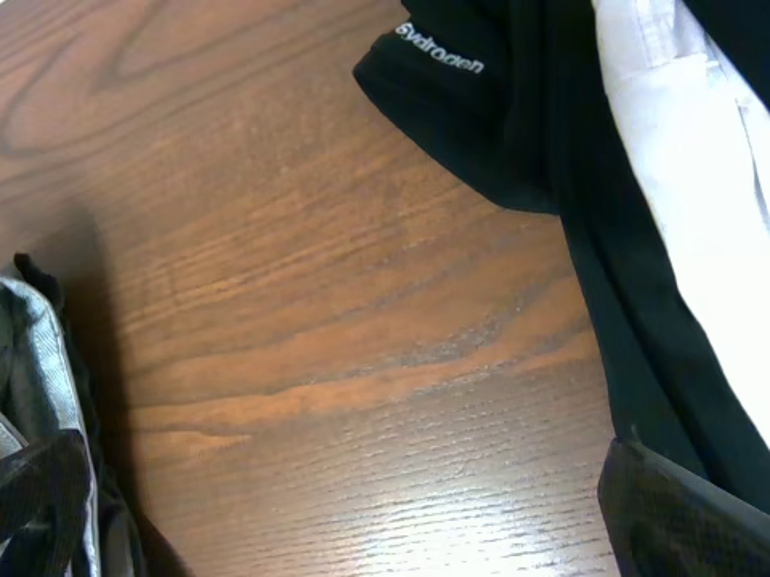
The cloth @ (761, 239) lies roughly 7.3 inches from the fingertips.
